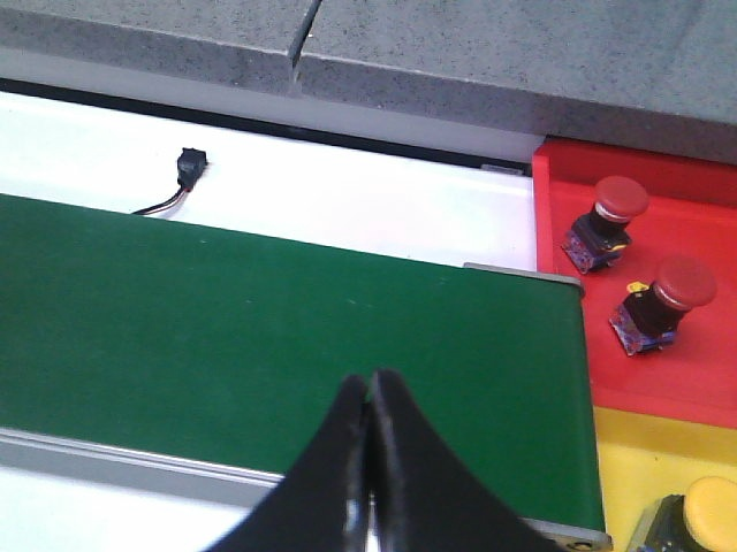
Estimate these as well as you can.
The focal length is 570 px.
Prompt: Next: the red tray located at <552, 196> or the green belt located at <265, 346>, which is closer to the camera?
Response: green belt

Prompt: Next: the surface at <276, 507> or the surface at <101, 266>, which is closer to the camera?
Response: surface at <276, 507>

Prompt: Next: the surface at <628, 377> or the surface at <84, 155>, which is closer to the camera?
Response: surface at <628, 377>

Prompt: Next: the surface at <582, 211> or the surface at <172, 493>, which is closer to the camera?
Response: surface at <172, 493>

